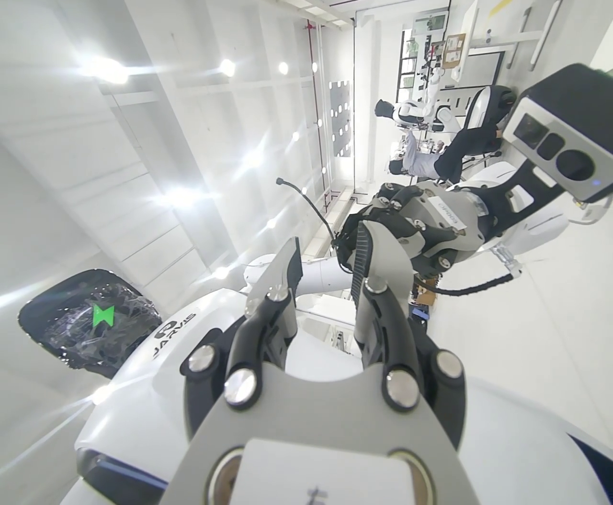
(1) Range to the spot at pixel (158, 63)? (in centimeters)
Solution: Looking through the camera, the spot at pixel (158, 63) is about 325.1 cm away.
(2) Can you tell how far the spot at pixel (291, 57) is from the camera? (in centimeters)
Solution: The spot at pixel (291, 57) has a depth from the camera of 498.1 cm.
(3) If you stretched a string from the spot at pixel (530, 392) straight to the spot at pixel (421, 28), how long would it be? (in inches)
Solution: The straight-line distance between the spot at pixel (530, 392) and the spot at pixel (421, 28) is 261.8 in.
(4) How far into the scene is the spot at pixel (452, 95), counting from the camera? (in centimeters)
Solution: The spot at pixel (452, 95) sits 279.5 cm from the camera.
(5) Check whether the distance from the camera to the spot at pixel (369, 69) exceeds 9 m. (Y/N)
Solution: N
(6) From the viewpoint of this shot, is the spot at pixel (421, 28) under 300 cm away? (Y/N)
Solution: N
